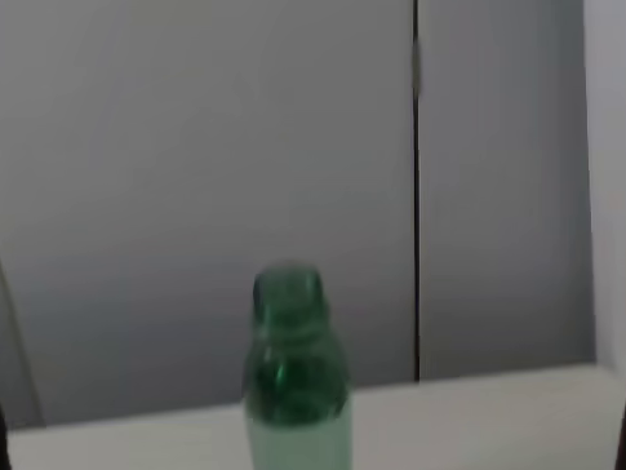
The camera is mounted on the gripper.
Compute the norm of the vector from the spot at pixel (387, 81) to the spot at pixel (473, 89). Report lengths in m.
roughly 0.076 metres
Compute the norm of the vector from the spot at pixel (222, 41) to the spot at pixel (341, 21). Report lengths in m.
roughly 0.103 metres
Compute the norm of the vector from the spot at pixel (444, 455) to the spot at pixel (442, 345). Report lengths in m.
roughly 0.282 metres
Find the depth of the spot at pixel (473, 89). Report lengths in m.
roughly 0.700 metres
